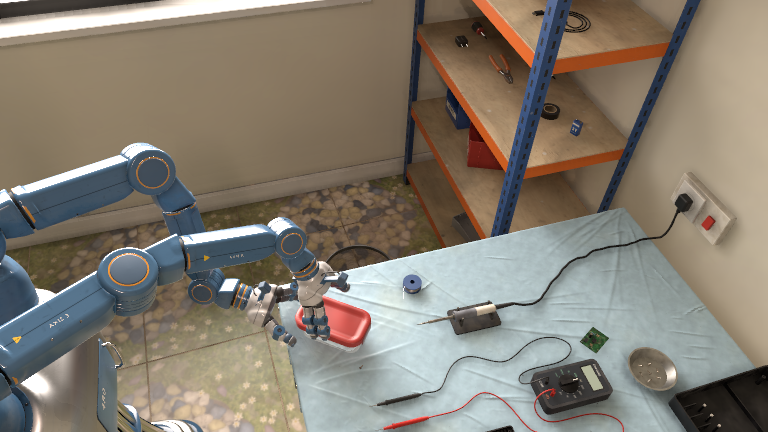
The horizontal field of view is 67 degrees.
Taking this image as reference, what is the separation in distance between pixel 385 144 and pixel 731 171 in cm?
150.3

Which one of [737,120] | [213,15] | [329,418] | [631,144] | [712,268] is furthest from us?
[213,15]

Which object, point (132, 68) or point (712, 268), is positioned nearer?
point (712, 268)

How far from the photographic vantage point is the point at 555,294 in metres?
1.492

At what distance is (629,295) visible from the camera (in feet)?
4.909

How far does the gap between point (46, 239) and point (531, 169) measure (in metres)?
2.000

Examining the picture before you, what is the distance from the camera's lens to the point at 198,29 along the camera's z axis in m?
2.007

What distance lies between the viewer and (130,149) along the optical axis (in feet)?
3.873

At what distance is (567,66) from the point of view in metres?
1.418

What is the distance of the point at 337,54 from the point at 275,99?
0.995 ft

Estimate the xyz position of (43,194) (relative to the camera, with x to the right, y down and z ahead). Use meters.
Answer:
(-0.623, -0.039, 1.064)

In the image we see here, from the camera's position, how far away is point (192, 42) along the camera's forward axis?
2.033 m

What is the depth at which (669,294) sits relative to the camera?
1502mm

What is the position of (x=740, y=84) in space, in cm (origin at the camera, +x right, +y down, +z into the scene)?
(82.5, -30.4, 134.7)

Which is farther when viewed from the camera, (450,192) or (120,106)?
(450,192)

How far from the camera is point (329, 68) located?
7.464ft

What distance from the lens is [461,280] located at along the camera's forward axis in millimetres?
1514

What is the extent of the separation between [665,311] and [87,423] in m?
1.318

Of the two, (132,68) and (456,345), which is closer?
(456,345)

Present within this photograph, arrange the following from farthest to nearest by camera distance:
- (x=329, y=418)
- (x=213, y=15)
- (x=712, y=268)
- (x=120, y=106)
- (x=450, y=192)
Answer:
(x=450, y=192)
(x=120, y=106)
(x=213, y=15)
(x=712, y=268)
(x=329, y=418)

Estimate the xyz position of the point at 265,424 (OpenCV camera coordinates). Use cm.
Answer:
(-39.4, 69.2, 193.1)

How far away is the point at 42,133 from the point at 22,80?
22.2 cm

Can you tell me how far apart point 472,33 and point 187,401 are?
1.652 meters
